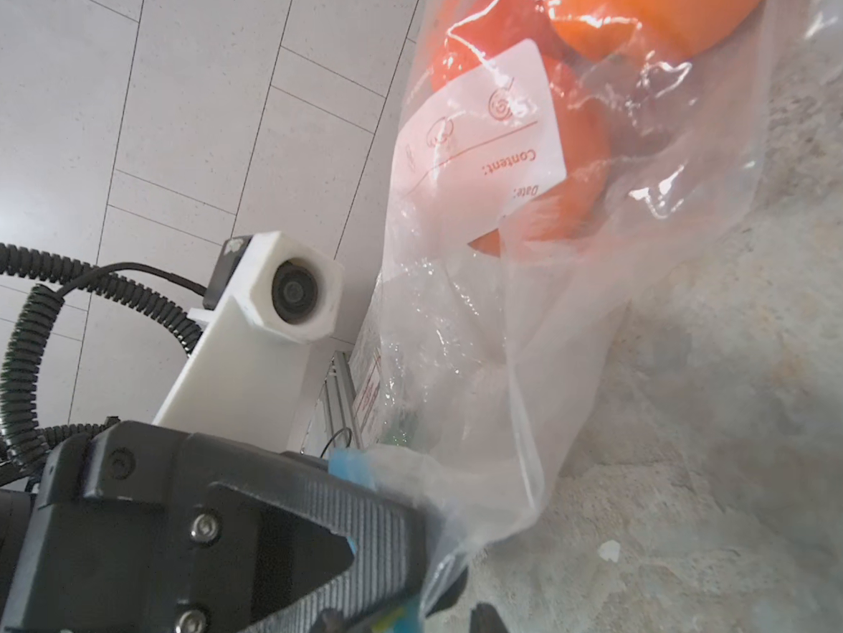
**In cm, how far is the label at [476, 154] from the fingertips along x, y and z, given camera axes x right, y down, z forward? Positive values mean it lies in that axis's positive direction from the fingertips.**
(2.4, -11.6, 8.7)

